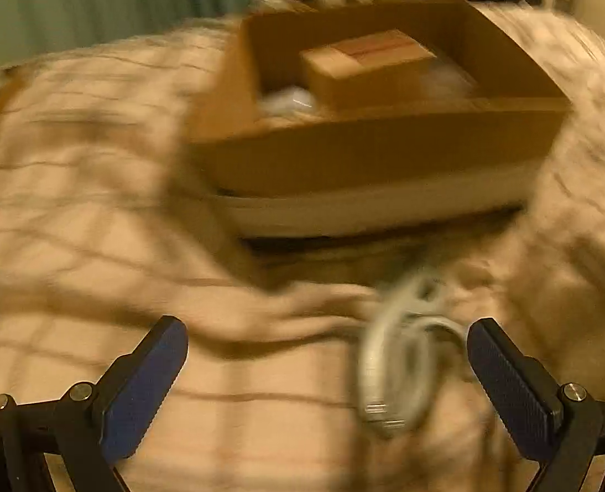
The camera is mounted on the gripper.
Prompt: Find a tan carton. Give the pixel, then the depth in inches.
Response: (368,66), 6.9 inches

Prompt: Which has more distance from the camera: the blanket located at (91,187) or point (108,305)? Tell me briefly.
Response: My answer is the blanket located at (91,187).

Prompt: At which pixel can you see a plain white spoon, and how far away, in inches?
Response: I can't find the plain white spoon in this picture.

